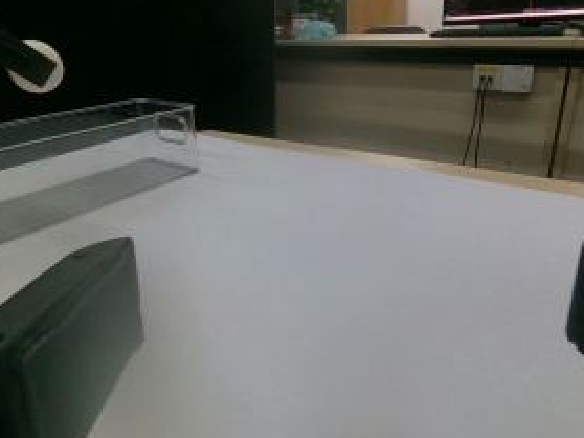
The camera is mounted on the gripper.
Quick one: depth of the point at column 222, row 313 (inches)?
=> 10.6 inches
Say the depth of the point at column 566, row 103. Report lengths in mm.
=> 1362 millimeters
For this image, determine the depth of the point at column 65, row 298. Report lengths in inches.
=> 2.7 inches
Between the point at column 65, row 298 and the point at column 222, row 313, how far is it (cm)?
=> 20.7 centimeters
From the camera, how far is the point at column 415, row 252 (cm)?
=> 32.0 centimeters
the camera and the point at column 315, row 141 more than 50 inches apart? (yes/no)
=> Yes
